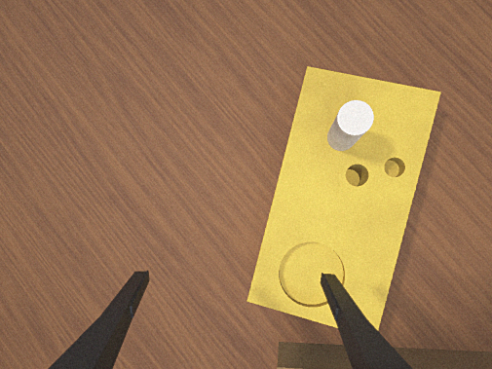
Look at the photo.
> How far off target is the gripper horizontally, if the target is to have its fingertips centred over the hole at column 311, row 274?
Approx. 43 millimeters.
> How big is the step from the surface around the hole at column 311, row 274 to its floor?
Approx. 7 millimeters.
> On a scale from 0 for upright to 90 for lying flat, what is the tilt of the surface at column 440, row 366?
Approx. 0°.
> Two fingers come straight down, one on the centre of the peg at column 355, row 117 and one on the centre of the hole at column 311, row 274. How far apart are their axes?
Approx. 99 millimeters.
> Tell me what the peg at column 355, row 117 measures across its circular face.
Approx. 20 millimeters.
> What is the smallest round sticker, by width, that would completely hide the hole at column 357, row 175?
Approx. 16 millimeters.
